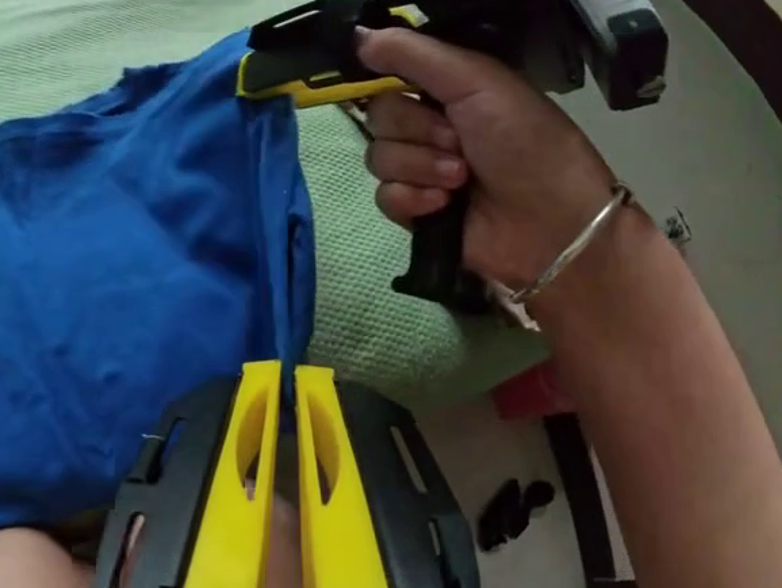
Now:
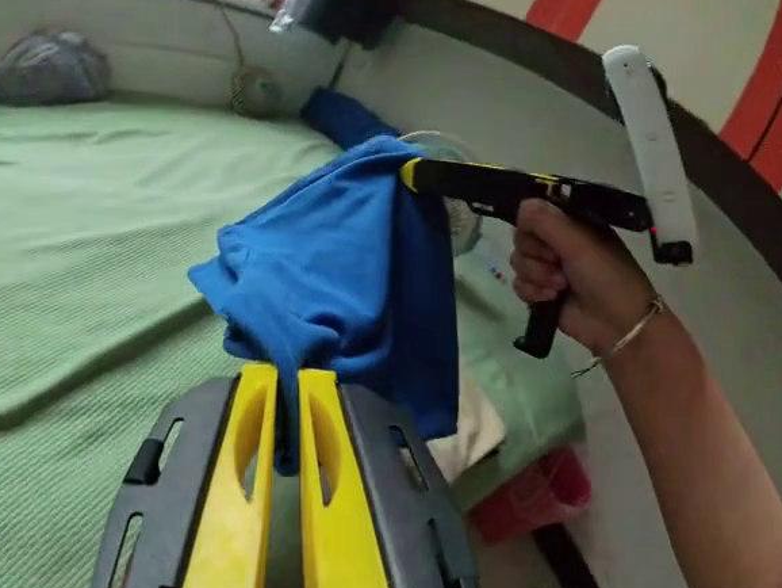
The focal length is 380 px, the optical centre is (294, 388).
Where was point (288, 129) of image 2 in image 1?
out of view
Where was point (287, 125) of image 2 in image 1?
out of view
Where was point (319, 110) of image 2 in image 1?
out of view
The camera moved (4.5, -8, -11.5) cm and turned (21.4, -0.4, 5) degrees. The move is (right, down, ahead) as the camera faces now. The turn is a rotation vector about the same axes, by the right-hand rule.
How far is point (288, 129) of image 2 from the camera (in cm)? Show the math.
Same point in image 1: out of view, so can't triangulate
Depth by eye ≈ 142.5 cm
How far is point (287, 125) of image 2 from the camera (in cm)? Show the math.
Same point in image 1: out of view, so can't triangulate
Depth by eye ≈ 147.4 cm
